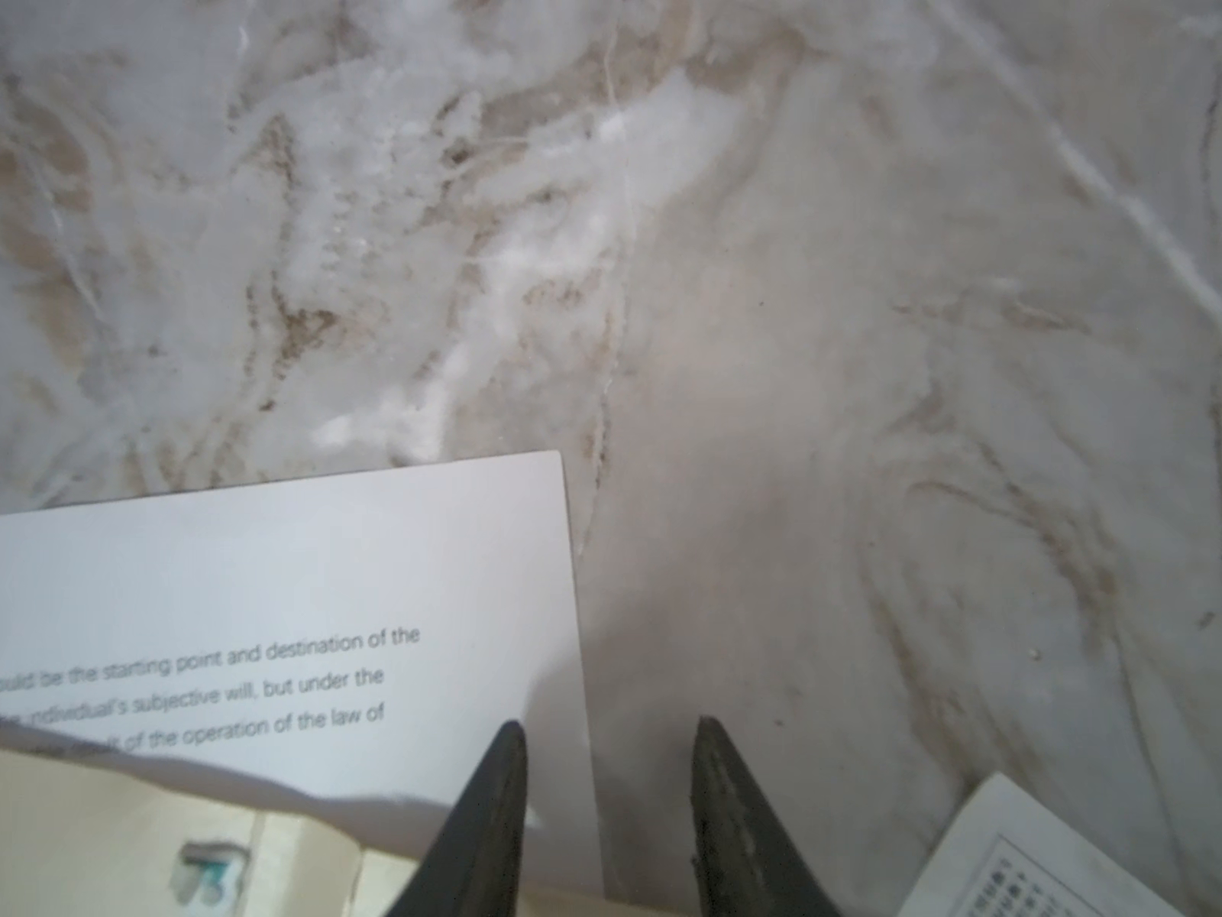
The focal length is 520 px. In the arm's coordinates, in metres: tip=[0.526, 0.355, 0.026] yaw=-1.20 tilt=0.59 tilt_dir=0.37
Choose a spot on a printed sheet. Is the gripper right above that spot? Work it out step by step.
Printed sheet: at (247, 605)
Spot straight below the gripper: (608, 739)
Gap right in the image ≈ -0.070 m
Gap up in the image ≈ 0.024 m
Image right, in the arm's axes = (cos(yaw), sin(yaw)) = (cos(-1.20), sin(-1.20)) = (0.362, -0.932)
Image up, in the arm's axes = (-sin(yaw), cos(yaw)) = (0.932, 0.362)
Move = gap right × image right + gap up × image up = -0.070 × (0.362, -0.932) + 0.024 × (0.932, 0.362) = (-0.003, 0.074) m
New position = tip + move = (0.526, 0.355) + (-0.003, 0.074) = (0.523, 0.429) m
Length of the move = √((-0.003)² + 0.074²) = 0.074 m
Lined up (within 0.02 m)? 0.074 ≥ 0.02, so no
